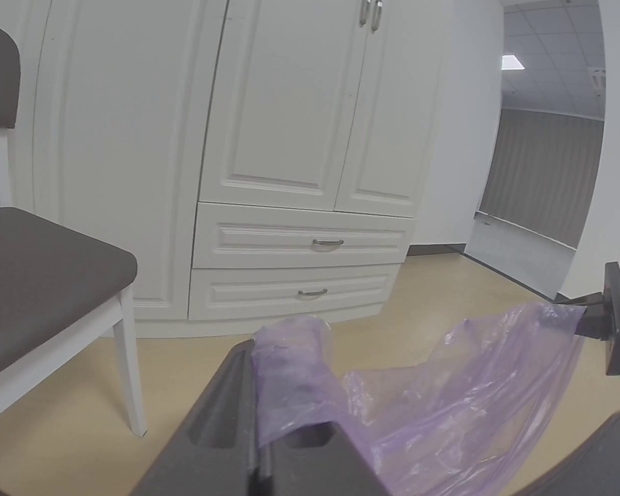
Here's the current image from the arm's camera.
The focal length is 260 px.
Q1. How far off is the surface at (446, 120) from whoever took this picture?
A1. About 167.8 centimetres.

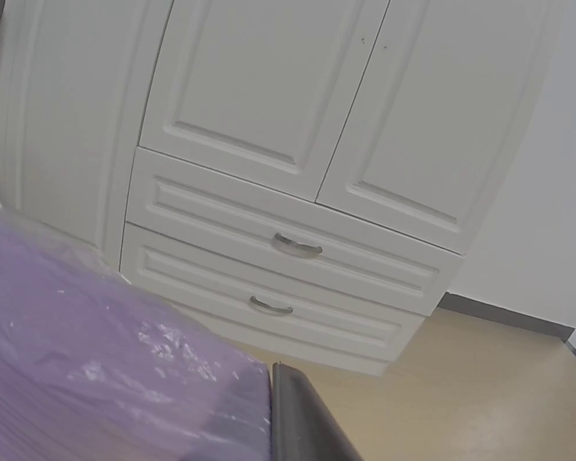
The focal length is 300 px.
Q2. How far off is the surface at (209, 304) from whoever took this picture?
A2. About 74.4 centimetres.

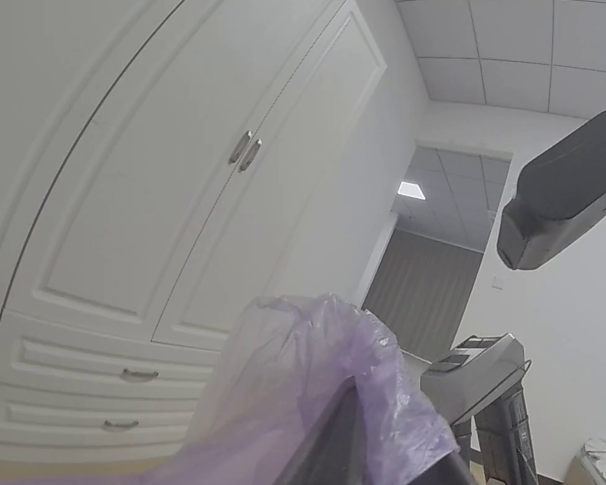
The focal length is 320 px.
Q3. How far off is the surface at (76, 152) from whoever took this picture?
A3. About 61.3 centimetres.

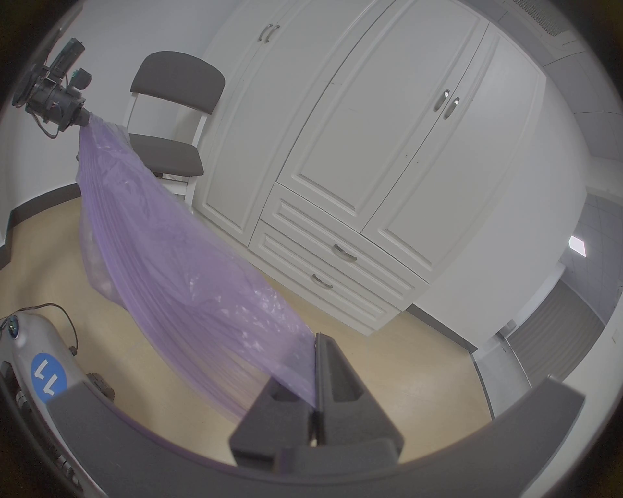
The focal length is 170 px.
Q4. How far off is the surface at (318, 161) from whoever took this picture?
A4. About 58.5 centimetres.

